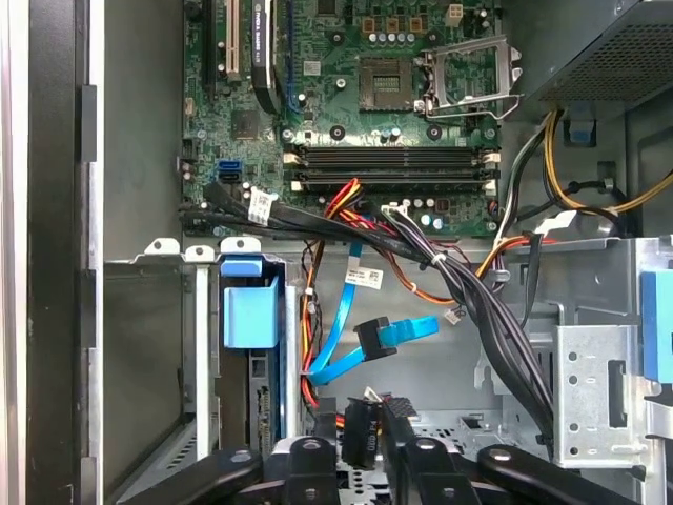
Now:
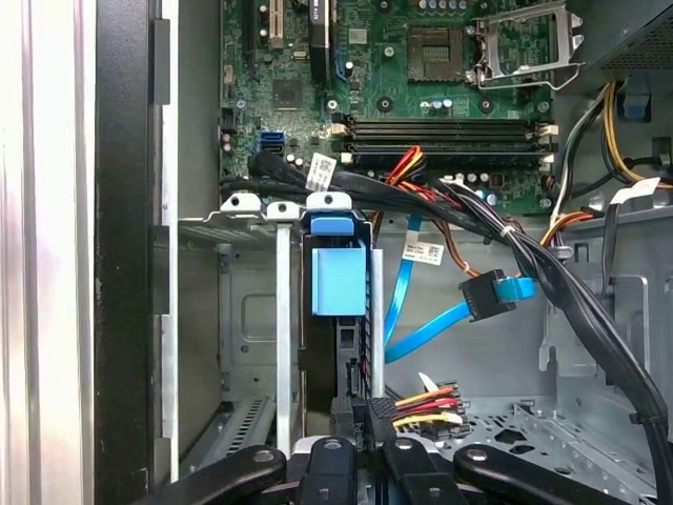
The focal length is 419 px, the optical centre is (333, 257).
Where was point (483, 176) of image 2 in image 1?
[429, 201]
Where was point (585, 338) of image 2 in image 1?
[496, 364]
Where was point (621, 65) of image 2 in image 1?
[557, 97]
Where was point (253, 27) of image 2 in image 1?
[213, 61]
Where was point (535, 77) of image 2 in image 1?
[480, 106]
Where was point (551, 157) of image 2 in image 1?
[492, 184]
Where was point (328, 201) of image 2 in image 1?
[240, 245]
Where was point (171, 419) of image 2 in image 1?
[98, 439]
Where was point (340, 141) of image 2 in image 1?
[291, 170]
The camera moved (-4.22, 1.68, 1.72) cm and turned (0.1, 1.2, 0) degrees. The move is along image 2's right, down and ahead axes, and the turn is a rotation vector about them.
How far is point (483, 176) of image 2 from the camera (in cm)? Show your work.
In image 1: (429, 201)
Lens distortion: small
Without the rotation = (429, 201) rotated by (-0.1, -1.2, 0) degrees = (420, 202)
Shift in x = 420 − 483 = -63 px
Pixels from centre = 420 − 333 = 87 px
Depth = (focal length × move right − pixels from centre × move ahead) / shift = (419 × (-4.22) − 87 × 1.72) / (-63) = (-1768.18 − 149.64) / (-63) = -1917.82 / (-63) = 30.4 cm
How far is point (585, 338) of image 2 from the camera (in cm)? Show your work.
In image 1: (496, 364)
Lens distortion: small
Without the rotation = (496, 364) rotated by (-0.1, -1.2, 0) degrees = (486, 364)
Shift in x = 486 − 585 = -99 px
Pixels from centre = 486 − 333 = 153 px
Depth = (focal length × move right − pixels from centre × move ahead) / shift = (419 × (-4.22) − 153 × 1.72) / (-99) = (-1768.18 − 263.16) / (-99) = -2031.34 / (-99) = 20.5 cm
